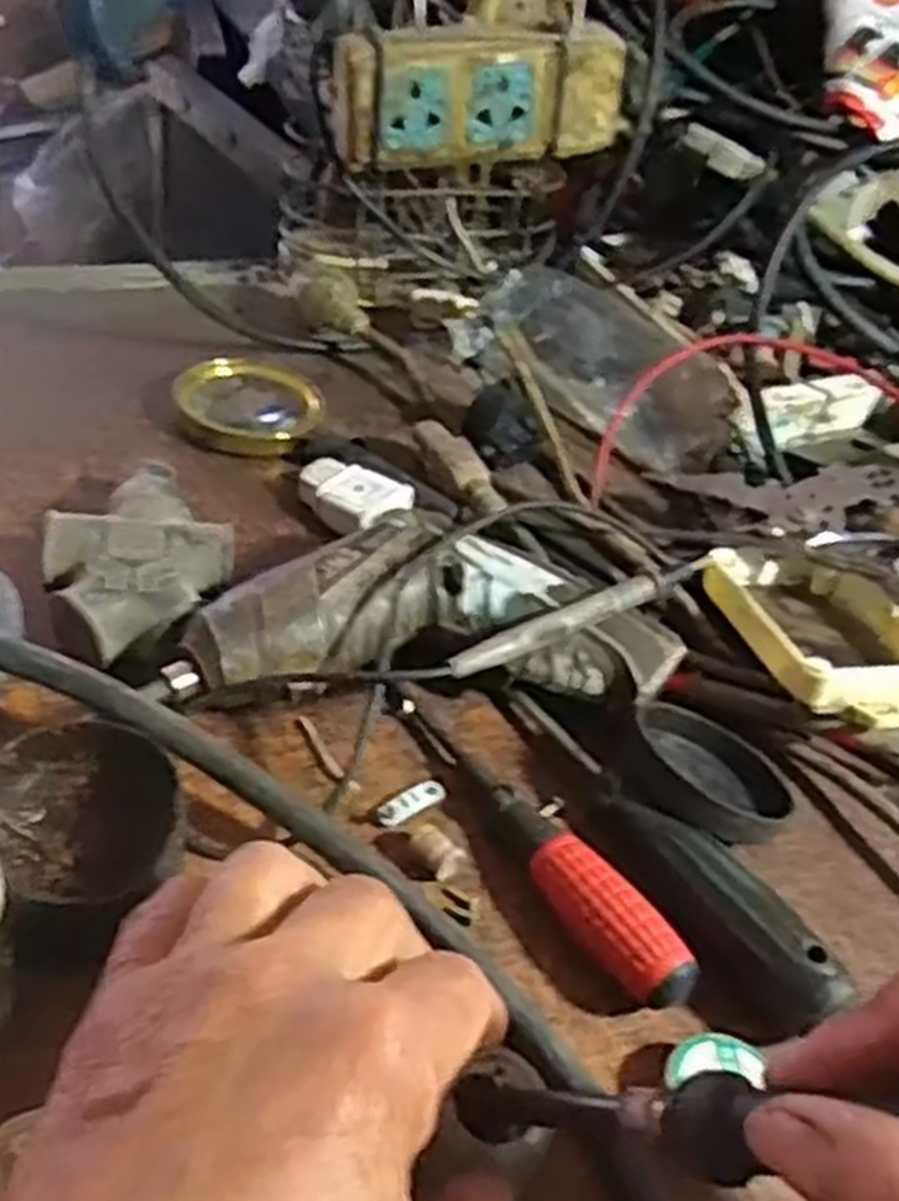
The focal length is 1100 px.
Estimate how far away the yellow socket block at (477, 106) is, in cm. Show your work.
Edge pixels: (331, 100), (622, 93)
Real span ~ 13.7 cm
Apparent span = sqrt((622 - 331)**2 + (100 - 93)**2) = 291 px
Distance from the camera = focal length * real span / apparent span = 1100 * 13.7 / 291 = 51.8 cm
